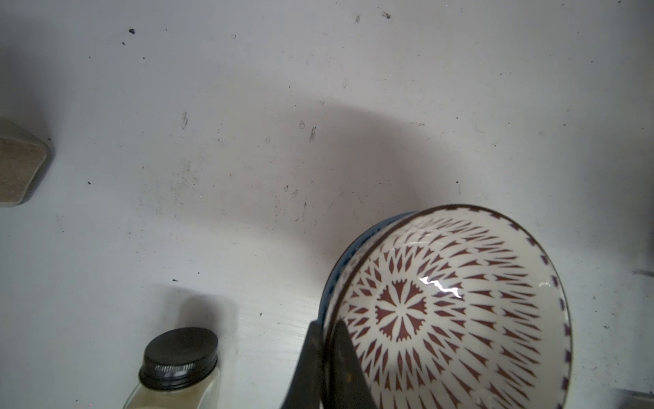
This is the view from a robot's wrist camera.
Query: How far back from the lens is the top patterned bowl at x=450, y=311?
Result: 5.3 in.
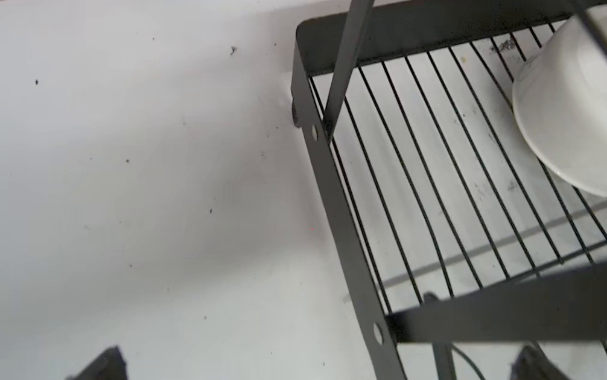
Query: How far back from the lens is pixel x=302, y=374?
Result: 9.2 in.
